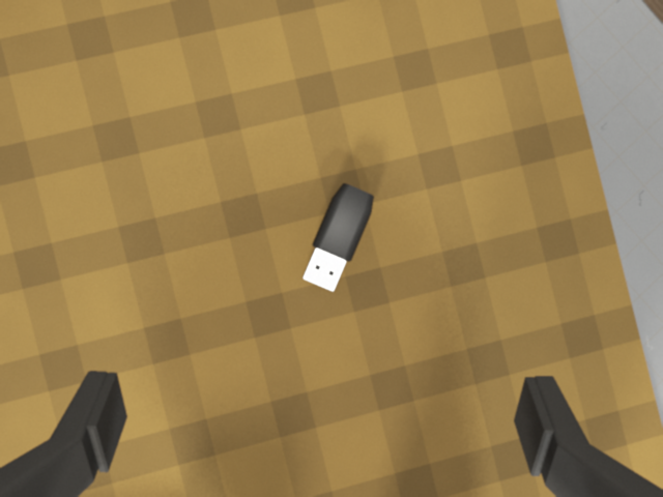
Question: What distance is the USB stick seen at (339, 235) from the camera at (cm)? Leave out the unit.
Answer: 22.0

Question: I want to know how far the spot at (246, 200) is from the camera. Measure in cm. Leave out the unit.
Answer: 22.7

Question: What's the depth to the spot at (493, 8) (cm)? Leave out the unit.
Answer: 23.5

